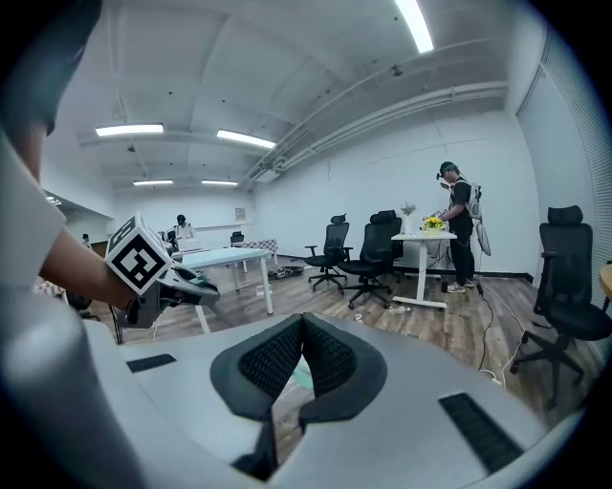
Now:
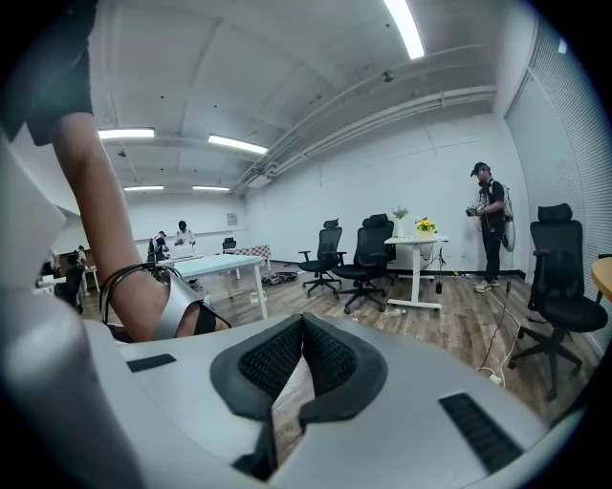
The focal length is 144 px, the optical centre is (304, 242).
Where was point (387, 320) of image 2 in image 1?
[391, 317]
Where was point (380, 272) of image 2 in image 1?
[386, 269]
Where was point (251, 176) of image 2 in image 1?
[259, 170]
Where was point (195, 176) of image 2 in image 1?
[204, 170]
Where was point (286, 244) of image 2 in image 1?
[293, 238]
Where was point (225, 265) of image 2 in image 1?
[232, 258]
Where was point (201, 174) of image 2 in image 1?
[210, 168]
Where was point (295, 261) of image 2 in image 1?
[302, 255]
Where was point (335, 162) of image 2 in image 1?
[343, 157]
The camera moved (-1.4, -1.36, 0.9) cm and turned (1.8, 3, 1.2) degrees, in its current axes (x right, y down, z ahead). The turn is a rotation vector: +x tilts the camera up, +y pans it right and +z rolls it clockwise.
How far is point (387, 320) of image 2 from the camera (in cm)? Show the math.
In image 1: (391, 317)
Lens distortion: too large to triangulate
Estimated depth ≈ 118.4 cm
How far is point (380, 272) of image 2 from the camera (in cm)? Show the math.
In image 1: (386, 269)
Lens distortion: too large to triangulate
Estimated depth ≈ 146.7 cm
